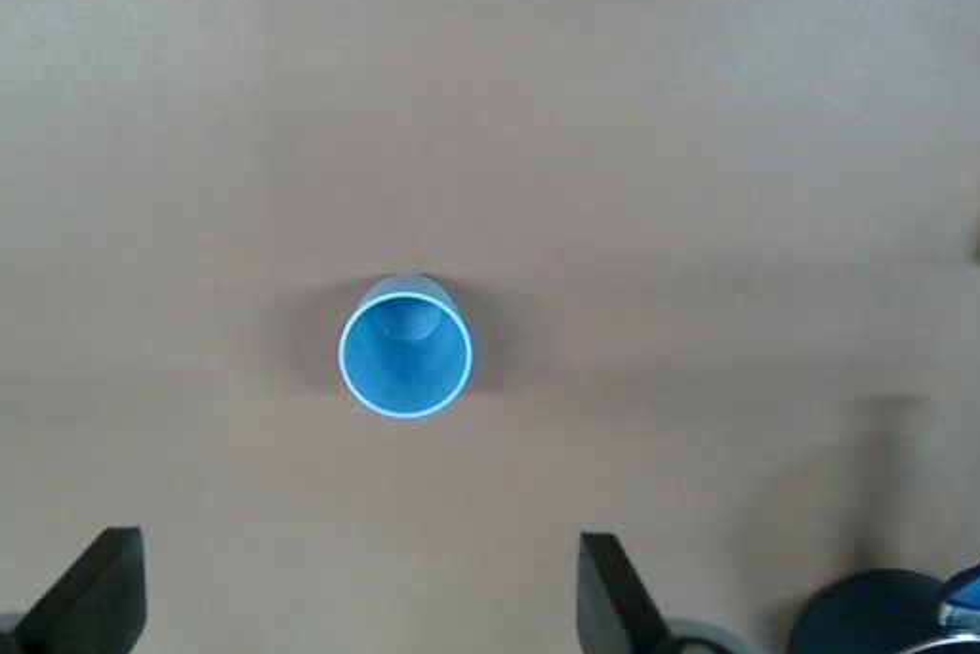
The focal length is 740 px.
How much reach is still needed along the approach axis to get level with the blue cup at pixel (405, 340)? Roughly is fine.
Answer:
approx. 37 cm
